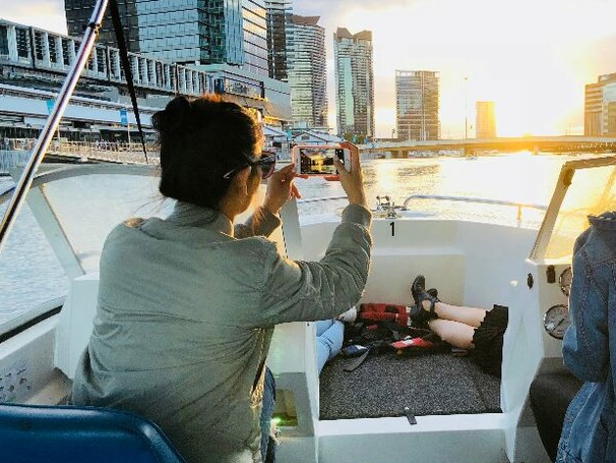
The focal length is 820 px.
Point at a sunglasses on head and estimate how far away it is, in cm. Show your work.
Position in the image: (259, 163)
Opposite edges: (222, 175), (276, 160)
Apparent size = sqrt((276 - 222)^2 + (175 - 160)^2) = 56 px
Actual size: about 12.7 cm
Distance = focal length * actual size / apparent size = 820 * 12.7 / 56 = 186.0 cm
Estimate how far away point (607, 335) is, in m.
1.752
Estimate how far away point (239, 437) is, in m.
1.692
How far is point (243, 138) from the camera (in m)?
1.676
